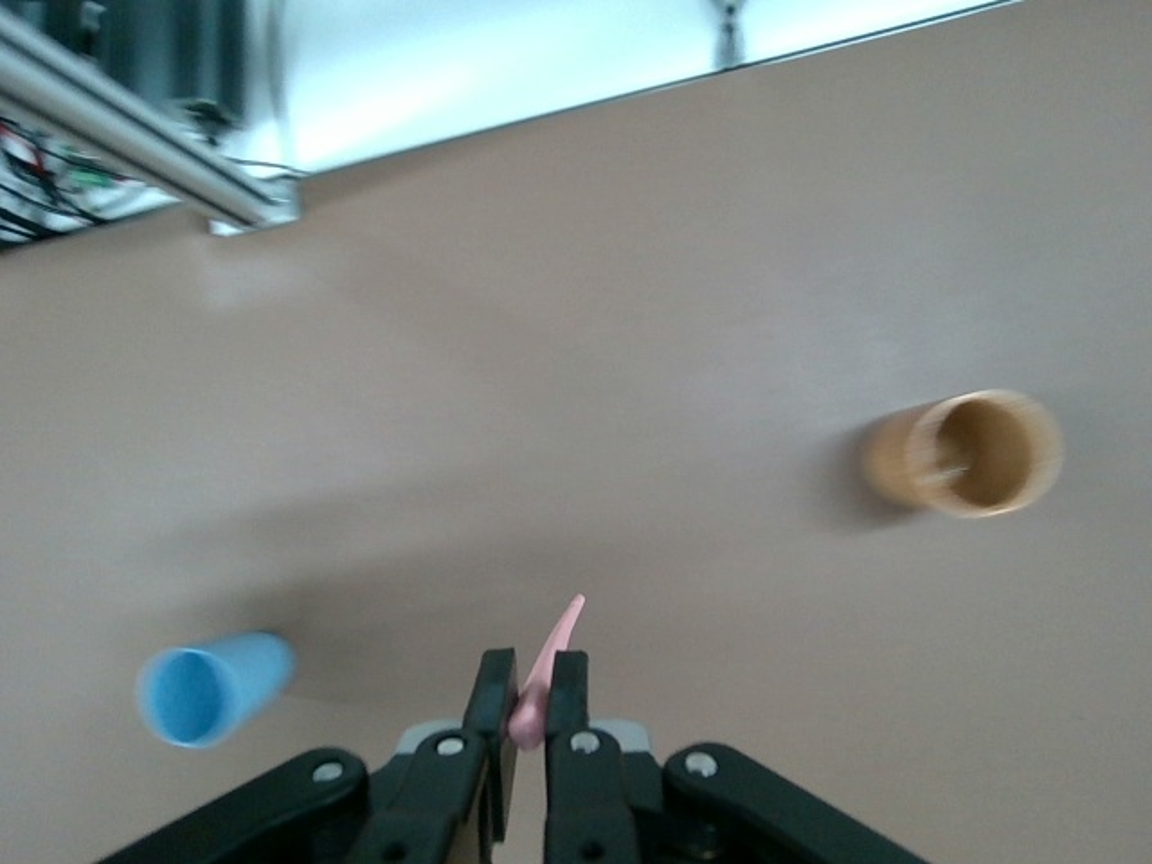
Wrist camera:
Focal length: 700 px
To tow the orange-brown cup at pixel <974, 454> over to the blue cup at pixel <198, 692>, which way should the robot drag it, right or left? Answer in JSON.
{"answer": "left"}
Assuming the lens faces south, is the blue cup at pixel <198, 692> west or east of the orange-brown cup at pixel <974, 454>? Answer in JSON.
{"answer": "east"}
